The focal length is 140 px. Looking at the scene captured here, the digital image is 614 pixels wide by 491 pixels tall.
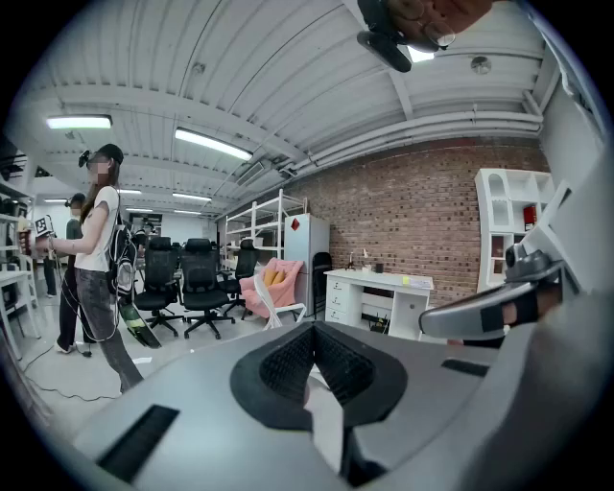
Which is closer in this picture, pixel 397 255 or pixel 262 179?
pixel 397 255

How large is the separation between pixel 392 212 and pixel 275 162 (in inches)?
99.16

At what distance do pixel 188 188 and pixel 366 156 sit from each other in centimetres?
519.0

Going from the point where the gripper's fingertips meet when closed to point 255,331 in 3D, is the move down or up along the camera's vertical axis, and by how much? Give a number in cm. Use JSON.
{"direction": "down", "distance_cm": 98.5}

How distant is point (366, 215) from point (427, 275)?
3.842 feet

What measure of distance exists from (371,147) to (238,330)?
9.974 ft

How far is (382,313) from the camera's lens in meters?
1.75

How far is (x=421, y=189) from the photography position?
150.0 cm

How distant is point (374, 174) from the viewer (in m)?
1.92

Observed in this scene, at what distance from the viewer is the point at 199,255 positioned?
64.72 inches

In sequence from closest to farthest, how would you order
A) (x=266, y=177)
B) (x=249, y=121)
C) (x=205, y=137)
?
(x=205, y=137) → (x=249, y=121) → (x=266, y=177)

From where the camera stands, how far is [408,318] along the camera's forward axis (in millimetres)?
1486

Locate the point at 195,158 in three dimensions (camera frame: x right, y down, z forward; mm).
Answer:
(-2484, -1938, 2355)

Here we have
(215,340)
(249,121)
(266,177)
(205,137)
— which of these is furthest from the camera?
(266,177)

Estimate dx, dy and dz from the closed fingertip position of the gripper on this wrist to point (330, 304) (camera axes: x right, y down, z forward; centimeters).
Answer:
(26.2, 68.1, 166.3)

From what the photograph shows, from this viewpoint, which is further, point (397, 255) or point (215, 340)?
point (397, 255)

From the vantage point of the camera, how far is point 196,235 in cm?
465.0

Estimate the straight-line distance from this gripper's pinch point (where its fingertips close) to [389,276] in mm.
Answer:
1771

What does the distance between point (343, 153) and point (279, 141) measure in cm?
111.6

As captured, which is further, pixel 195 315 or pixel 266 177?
pixel 266 177

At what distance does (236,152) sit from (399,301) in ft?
10.26

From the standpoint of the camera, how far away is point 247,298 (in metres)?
1.68

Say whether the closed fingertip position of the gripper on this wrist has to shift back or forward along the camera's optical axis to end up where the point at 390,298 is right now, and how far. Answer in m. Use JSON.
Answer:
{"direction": "forward", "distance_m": 1.534}

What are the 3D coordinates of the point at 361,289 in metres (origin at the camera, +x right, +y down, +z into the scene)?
(0.708, 0.572, 1.874)

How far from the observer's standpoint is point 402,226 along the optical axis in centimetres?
169.1

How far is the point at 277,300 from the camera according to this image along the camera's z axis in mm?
1649

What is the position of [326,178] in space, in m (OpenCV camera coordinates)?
(0.318, -1.273, 2.511)
